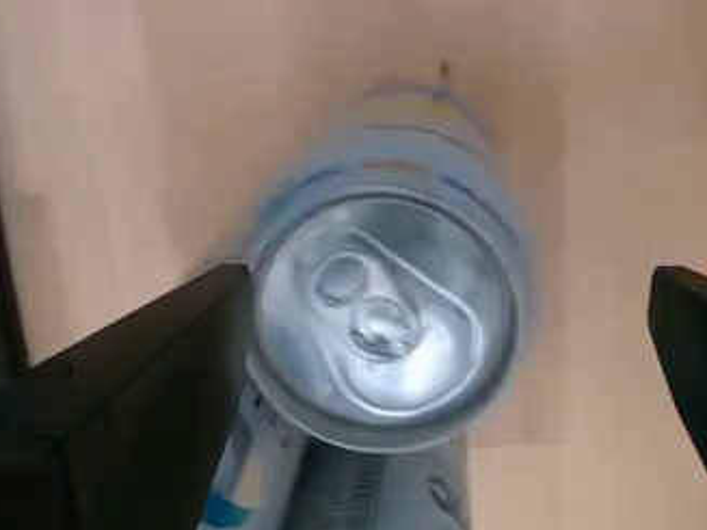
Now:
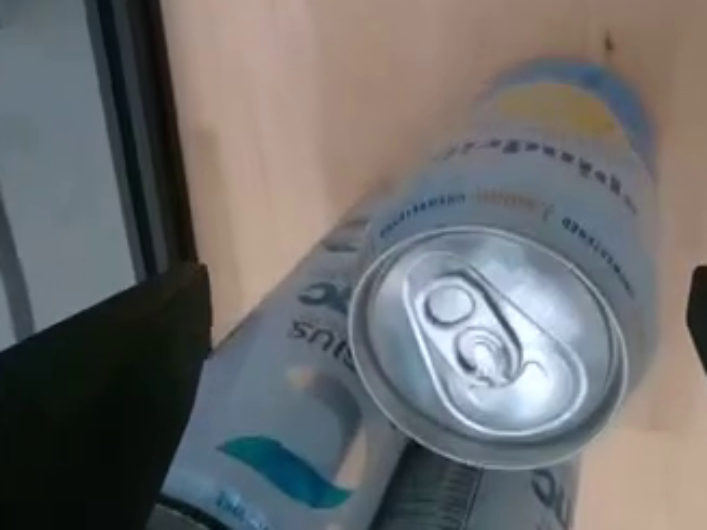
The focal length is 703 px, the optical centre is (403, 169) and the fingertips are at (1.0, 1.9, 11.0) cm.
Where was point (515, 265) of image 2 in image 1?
[403, 227]
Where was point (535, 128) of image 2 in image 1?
[396, 118]
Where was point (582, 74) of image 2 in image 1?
[426, 91]
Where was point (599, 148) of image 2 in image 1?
[459, 130]
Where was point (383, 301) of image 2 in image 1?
[271, 292]
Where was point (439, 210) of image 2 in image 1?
[321, 184]
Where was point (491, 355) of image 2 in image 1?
[389, 326]
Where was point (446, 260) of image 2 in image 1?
[333, 234]
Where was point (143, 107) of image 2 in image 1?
out of view
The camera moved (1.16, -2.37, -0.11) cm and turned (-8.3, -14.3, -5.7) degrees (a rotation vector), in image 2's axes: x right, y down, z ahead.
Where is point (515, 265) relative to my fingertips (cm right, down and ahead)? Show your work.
Same point in image 1: (403, 227)
Lens distortion: small
With the camera's turn undone = (403, 227) rotated by (8.3, 14.3, 5.7) degrees = (581, 133)
Parallax in y = 133 - 265 = -132 px
Pixels from centre = 133 - 169 = -36 px
Depth = (focal length * move down - pixels from centre * move ahead) / parallax = (703 * (-2.37) - (-36) * (-0.11)) / (-132) = (-1666.11 - 3.96) / (-132) = -1670.07 / (-132) = 12.7 cm
Right of the camera = (x - centre x) * depth / focal length = (515 - 403) * 12.7 / 703 = 2.0 cm
Down from the camera = (y - centre y) * depth / focal length = (265 - 169) * 12.7 / 703 = 1.7 cm
Offset = (right, down, depth) - fingertips = (2.0, 1.7, 12.7) - (1.0, 1.9, 11.0) = (1.0, -0.2, 1.7) cm
Is that point where the fingertips would close? no
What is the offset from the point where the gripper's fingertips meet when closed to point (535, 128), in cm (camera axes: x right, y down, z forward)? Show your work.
Same point in image 1: (396, 118)
Lens distortion: small
With the camera's turn undone = (396, 118) rotated by (8.3, 14.3, 5.7) degrees = (587, 19)
Parallax in y = 19 - 128 = -109 px
Pixels from centre = 19 - 169 = -150 px
Depth = (focal length * move down - pixels from centre * move ahead) / parallax = (703 * (-2.37) - (-150) * (-0.11)) / (-109) = (-1666.11 - 16.5) / (-109) = -1682.61 / (-109) = 15.4 cm
Right of the camera = (x - centre x) * depth / focal length = (535 - 403) * 15.4 / 703 = 2.9 cm
Down from the camera = (y - centre y) * depth / focal length = (128 - 169) * 15.4 / 703 = -0.9 cm
Offset = (right, down, depth) - fingertips = (2.9, -0.9, 15.4) - (1.0, 1.9, 11.0) = (1.9, -2.8, 4.4) cm
Is that point where the fingertips would close? no
